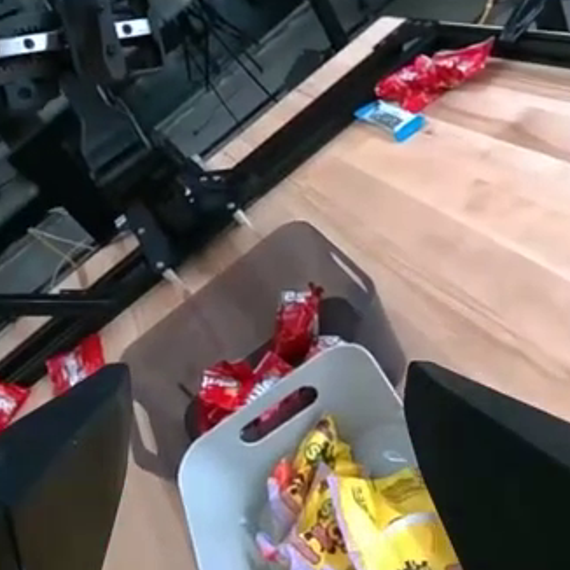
The gripper is, relative to the brown bin at <217, 329> in this image, on the right.
Pushing the brown bin at <217, 329> to the yellow packet at <399, 548> moves it, in depth from the camera, closer
Side of the yellow packet at <399, 548> the gripper is on (as seen in the image): left
The yellow packet at <399, 548> is the target; the vertical direction the brown bin at <217, 329> needs to travel in the image is down.
